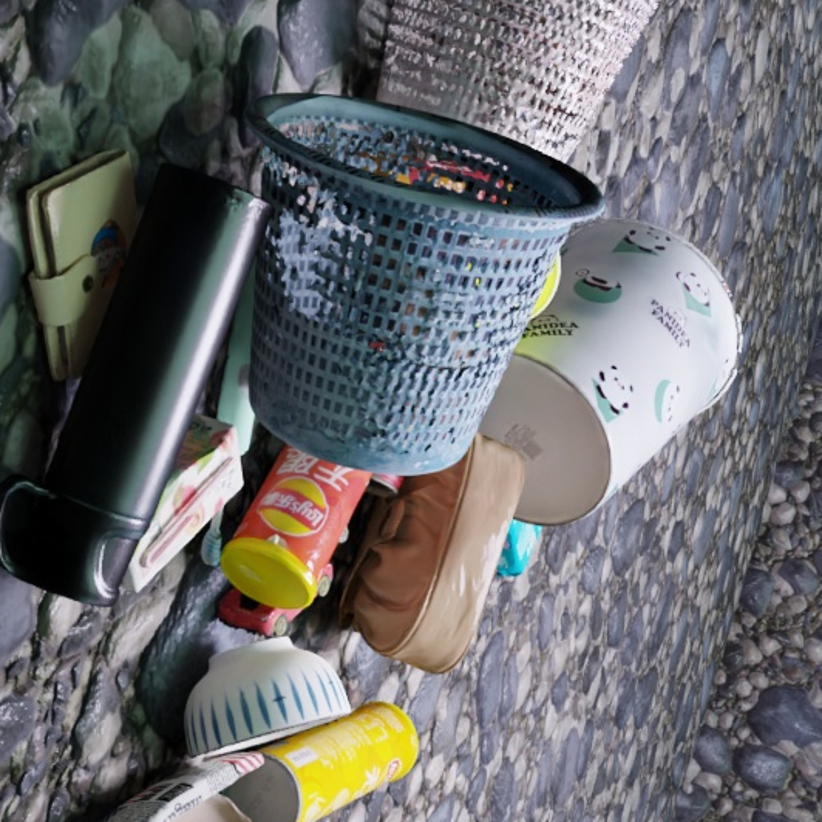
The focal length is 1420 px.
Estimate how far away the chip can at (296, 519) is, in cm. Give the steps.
Edges: (320, 459), (259, 605)
Physical span parallel to the image plane: about 11.5 cm
Apparent span = sqrt((320 - 259)^2 + (605 - 459)^2) = 158 px
Distance = focal length * physical span / apparent span = 1420 * 11.5 / 158 = 103.4 cm
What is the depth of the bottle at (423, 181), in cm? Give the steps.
Edges: (357, 157), (512, 191)
Physical span parallel to the image plane: about 12.3 cm
Apparent span = sqrt((512 - 357)^2 + (191 - 157)^2) = 159 px
Distance = focal length * physical span / apparent span = 1420 * 12.3 / 159 = 109.8 cm
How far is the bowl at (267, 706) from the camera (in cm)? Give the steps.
Edges: (183, 730), (343, 683)
Physical span parallel to the image plane: about 11.7 cm
Apparent span = sqrt((343 - 183)^2 + (730 - 683)^2) = 167 px
Distance = focal length * physical span / apparent span = 1420 * 11.7 / 167 = 99.5 cm
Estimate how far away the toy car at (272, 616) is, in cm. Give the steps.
Edges: (217, 613), (331, 584)
Physical span parallel to the image plane: about 8.7 cm
Apparent span = sqrt((331 - 217)^2 + (613 - 584)^2) = 118 px
Distance = focal length * physical span / apparent span = 1420 * 8.7 / 118 = 104.7 cm
